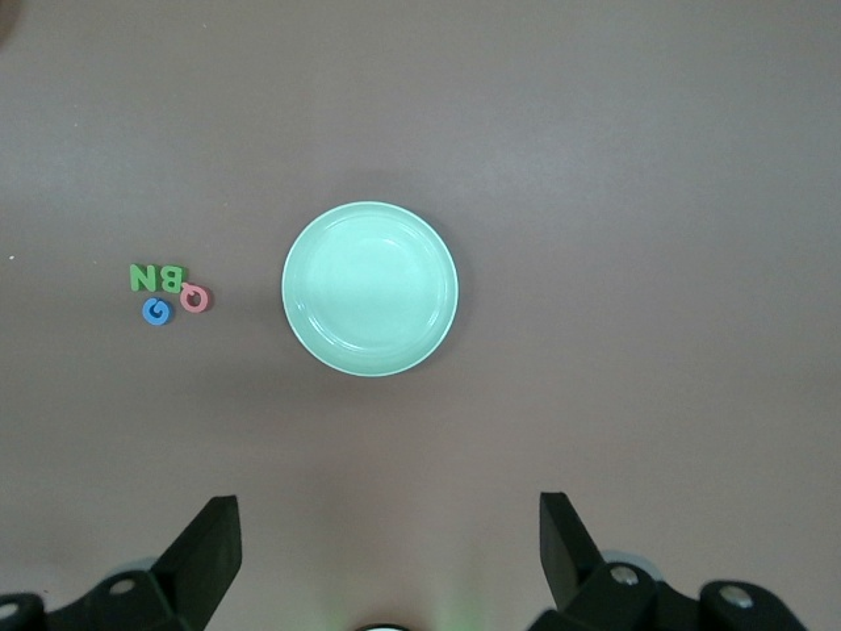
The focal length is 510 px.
**Question:** How far back from the lens is the green plate @ (369, 285), in cm? Reply in plain English.
**Answer:** The green plate @ (369, 285) sits about 59.3cm away.

**Question:** The gripper needs to line up with the green plate @ (369, 285); what side-to-side move does that take, in cm? Reply in plain English.
**Answer:** Maybe 4.8cm to the left.

**Question:** How far above or below the gripper's pointing line is the green plate @ (369, 285) in the wrist camera image, in cm? Reply in plain English.
**Answer:** Move 4.6cm up.

